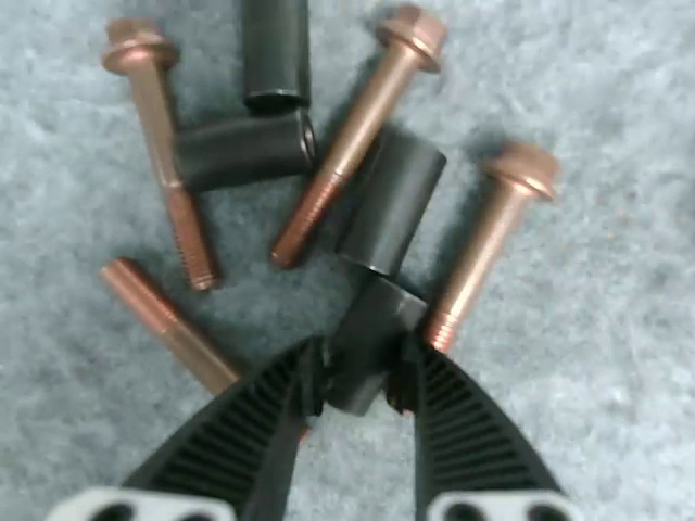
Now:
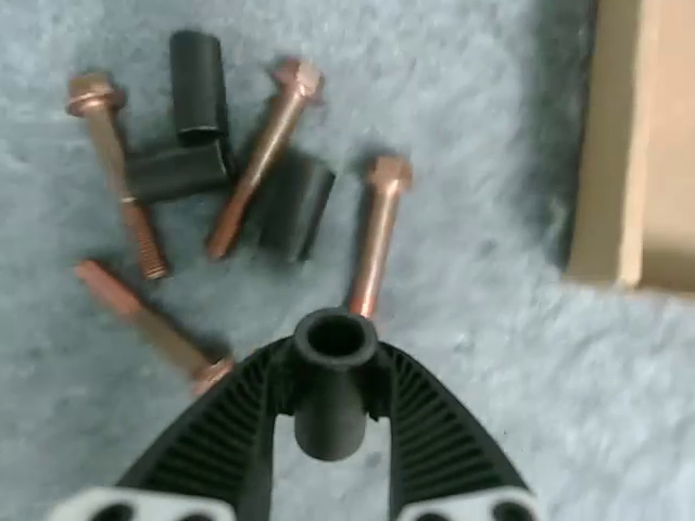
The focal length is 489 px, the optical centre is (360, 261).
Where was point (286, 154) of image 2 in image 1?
[384, 134]
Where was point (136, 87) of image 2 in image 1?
[195, 41]
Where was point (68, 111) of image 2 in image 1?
[106, 64]
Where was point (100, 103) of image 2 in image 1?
[146, 55]
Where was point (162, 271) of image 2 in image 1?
[212, 280]
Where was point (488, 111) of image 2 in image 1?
[669, 89]
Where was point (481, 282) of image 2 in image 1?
[646, 326]
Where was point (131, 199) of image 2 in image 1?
[179, 183]
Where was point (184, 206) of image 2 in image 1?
[245, 198]
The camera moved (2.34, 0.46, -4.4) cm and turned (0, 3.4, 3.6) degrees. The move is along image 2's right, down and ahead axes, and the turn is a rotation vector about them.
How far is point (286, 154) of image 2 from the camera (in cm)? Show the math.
In image 1: (384, 134)
Lens distortion: small
Corrected for the turn = (384, 134) rotated by (0, -3.4, -3.6) degrees = (347, 134)
Shift in x = 347 − 286 = 61 px
Pixels from centre = 347 − 360 = -13 px
Depth = (focal length × move right − pixels from centre × move ahead) / shift = (489 × 2.34 − (-13) × (-4.4)) / 61 = (1144.26 − 57.2) / 61 = 1087.06 / 61 = 17.8 cm
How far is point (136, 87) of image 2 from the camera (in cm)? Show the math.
In image 1: (195, 41)
Lens distortion: small
Corrected for the turn = (195, 41) rotated by (0, -3.4, -3.6) degrees = (148, 48)
Shift in y = 48 − 87 = -39 px
Pixels from centre = 48 − 261 = -213 px
Depth = (focal length × move down − pixels from centre × move ahead) / shift = (489 × 0.46 − (-213) × (-4.4)) / (-39) = (224.94 − 937.2) / (-39) = -712.26 / (-39) = 18.3 cm
